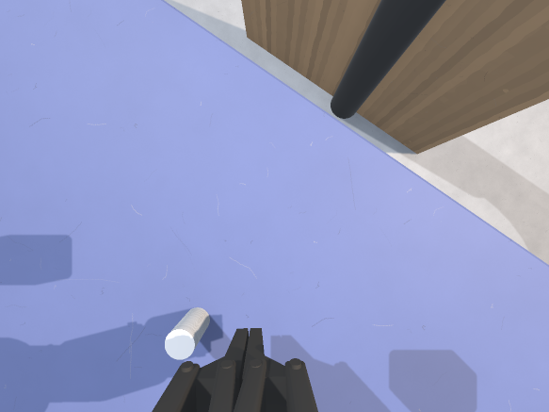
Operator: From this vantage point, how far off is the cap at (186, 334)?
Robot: 13.0 cm.
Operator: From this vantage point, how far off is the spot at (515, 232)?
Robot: 84.0 cm.
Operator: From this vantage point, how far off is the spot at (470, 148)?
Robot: 84.9 cm.
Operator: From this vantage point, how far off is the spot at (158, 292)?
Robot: 16.2 cm.
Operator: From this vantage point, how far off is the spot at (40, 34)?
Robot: 16.8 cm.
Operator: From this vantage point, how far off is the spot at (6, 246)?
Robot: 16.3 cm.
